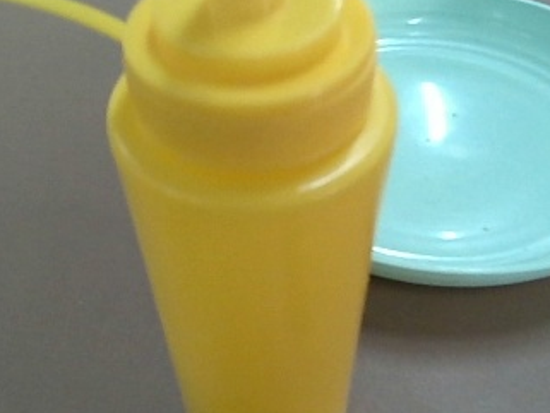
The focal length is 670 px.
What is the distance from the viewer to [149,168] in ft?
0.324

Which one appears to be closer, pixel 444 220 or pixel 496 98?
pixel 444 220

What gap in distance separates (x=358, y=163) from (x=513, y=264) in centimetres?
14.6

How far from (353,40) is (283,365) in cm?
6.6

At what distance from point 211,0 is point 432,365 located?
17.0 cm

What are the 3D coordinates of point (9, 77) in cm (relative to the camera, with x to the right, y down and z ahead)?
(-14.5, -7.0, 35.9)

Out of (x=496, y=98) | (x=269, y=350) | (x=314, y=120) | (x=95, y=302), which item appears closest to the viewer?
(x=314, y=120)

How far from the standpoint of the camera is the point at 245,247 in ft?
0.332

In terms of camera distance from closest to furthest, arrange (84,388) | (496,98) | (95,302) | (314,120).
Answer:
(314,120)
(84,388)
(95,302)
(496,98)

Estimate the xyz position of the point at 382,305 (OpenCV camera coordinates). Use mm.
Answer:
(40, 37, 246)

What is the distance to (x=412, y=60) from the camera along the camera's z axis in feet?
1.137

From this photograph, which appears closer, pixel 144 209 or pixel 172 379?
pixel 144 209

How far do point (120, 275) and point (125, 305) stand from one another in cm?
1.6

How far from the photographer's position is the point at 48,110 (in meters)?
0.338

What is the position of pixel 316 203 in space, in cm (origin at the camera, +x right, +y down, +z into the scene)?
(0.6, 0.0, 9.7)

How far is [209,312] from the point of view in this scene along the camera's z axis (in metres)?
0.118

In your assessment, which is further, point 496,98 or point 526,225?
point 496,98

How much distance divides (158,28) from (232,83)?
15mm

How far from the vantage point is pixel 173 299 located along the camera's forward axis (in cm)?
12.2

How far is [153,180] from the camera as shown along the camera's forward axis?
0.324 feet

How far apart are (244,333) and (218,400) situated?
0.109 ft

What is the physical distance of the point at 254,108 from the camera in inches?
3.46

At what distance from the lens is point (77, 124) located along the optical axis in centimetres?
32.9
